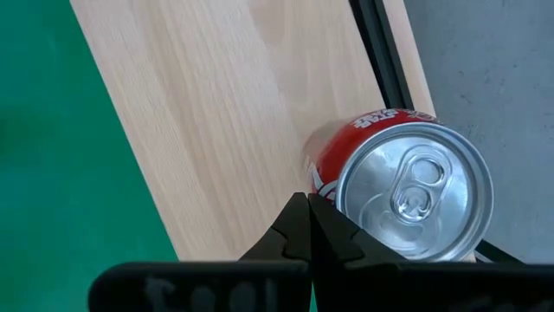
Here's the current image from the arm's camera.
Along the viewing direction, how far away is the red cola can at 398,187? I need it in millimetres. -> 117 mm.
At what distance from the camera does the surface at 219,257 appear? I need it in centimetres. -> 21.1 cm.
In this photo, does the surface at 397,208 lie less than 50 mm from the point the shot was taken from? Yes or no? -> No.
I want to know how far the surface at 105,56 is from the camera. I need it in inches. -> 8.2 in.
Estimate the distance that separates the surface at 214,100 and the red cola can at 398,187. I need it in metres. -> 0.144 m.
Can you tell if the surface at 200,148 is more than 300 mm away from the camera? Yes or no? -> No.
